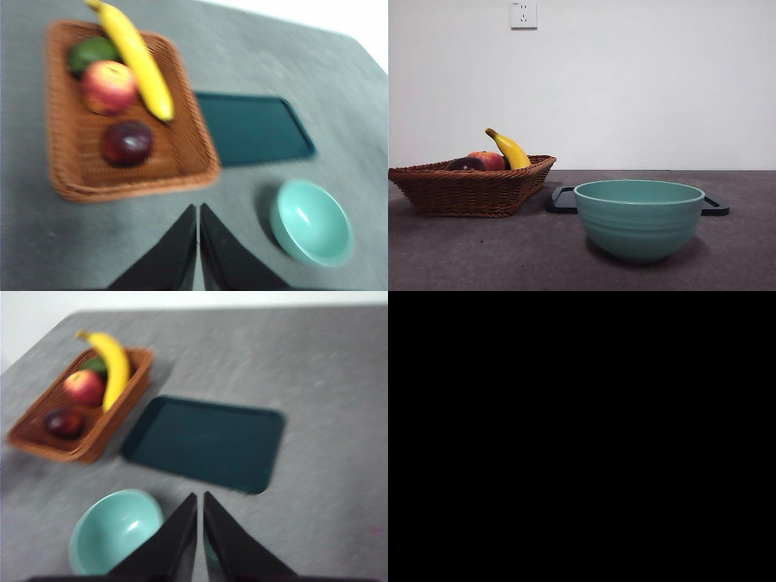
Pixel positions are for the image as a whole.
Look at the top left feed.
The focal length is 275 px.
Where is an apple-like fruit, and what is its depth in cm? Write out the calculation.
Pixel: (108, 87)
Edge pixels: (106, 60), (113, 114)
Size in the image = sqrt((113 - 106)^2 + (114 - 60)^2) = 54 px
Actual size ≈ 7.1 cm
Depth = focal length * actual size / size in the image = 275 * 7.1 / 54 = 36.2 cm
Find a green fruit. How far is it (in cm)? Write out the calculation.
Pixel: (90, 53)
Edge pixels: (68, 64), (113, 45)
Size in the image = sqrt((113 - 68)^2 + (64 - 45)^2) = 49 px
Actual size ≈ 7.0 cm
Depth = focal length * actual size / size in the image = 275 * 7.0 / 49 = 39.3 cm
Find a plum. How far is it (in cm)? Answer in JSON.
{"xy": [127, 143], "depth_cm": 32.1}
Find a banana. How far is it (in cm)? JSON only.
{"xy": [138, 60], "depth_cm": 41.0}
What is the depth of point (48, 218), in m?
0.308
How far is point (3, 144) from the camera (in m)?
0.333
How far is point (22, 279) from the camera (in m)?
0.268
